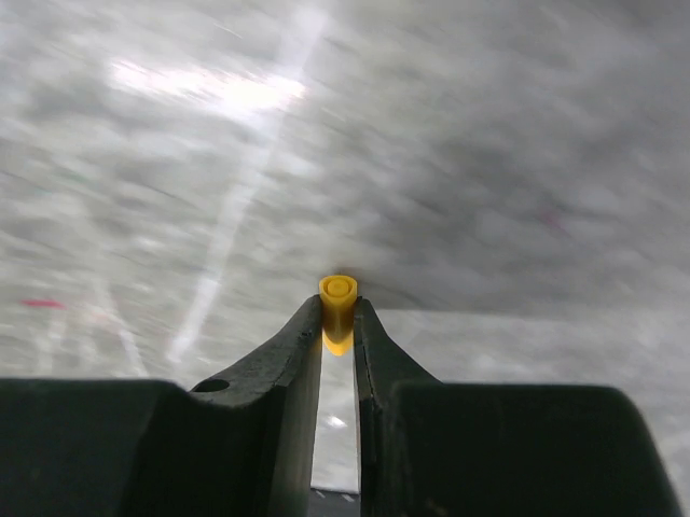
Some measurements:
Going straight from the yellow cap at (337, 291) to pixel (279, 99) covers 0.065 m.
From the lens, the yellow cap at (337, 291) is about 0.146 m away.
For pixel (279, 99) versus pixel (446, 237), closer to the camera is pixel (279, 99).
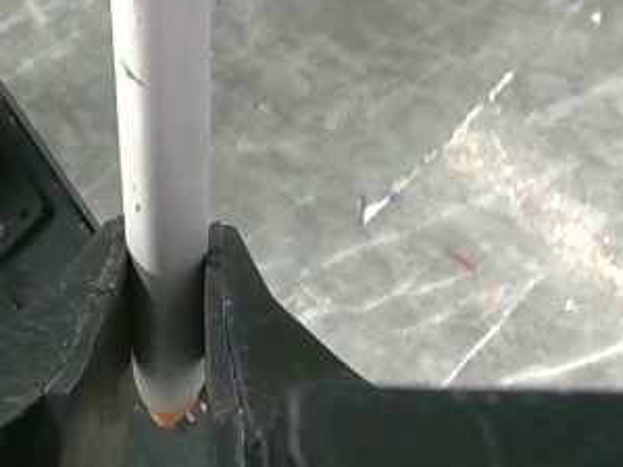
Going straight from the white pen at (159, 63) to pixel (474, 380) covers 0.289 m.
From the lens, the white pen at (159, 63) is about 0.100 m away.
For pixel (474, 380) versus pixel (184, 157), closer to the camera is pixel (184, 157).
